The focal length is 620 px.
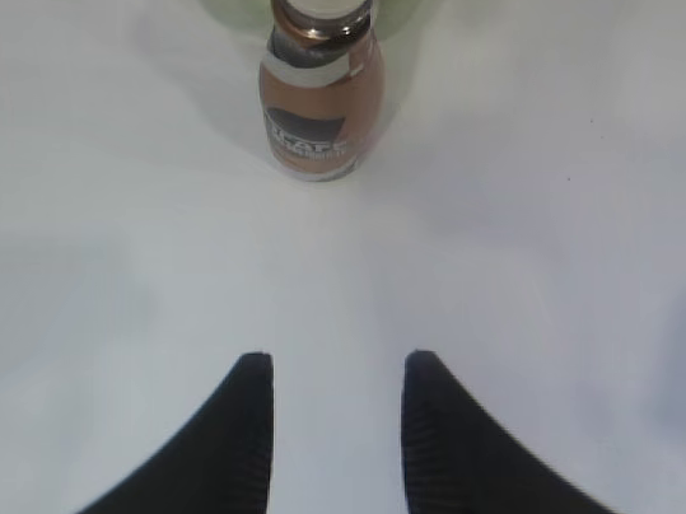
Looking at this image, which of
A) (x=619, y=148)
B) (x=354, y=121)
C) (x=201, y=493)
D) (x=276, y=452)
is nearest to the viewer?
(x=201, y=493)

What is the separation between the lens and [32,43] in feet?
1.172

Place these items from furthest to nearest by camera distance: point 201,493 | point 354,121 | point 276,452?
point 276,452 > point 354,121 > point 201,493

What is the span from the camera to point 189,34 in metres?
0.362

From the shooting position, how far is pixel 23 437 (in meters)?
0.319

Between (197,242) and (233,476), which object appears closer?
(233,476)

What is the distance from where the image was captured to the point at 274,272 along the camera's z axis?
34.0 cm

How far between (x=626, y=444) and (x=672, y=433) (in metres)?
0.025

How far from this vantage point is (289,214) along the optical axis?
346 mm

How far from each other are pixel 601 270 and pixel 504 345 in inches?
2.69

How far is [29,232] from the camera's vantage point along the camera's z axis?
1.108 ft

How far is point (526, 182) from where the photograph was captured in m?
0.354

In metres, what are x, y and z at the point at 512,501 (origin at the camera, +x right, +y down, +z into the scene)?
(0.019, 0.028, 0.073)

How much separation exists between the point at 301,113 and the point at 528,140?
15.6 cm

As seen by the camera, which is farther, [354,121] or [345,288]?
[345,288]

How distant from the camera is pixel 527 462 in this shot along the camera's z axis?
83 millimetres

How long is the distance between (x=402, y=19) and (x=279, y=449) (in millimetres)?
253

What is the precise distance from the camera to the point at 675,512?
12.88 inches

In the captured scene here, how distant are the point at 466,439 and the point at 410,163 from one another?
0.278m

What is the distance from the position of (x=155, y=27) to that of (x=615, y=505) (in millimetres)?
360

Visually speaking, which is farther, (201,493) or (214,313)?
(214,313)

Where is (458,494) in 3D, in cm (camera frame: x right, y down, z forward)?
(1.4, 2.9, 7.8)

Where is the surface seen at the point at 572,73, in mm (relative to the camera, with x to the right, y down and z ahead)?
(134, -108, 367)
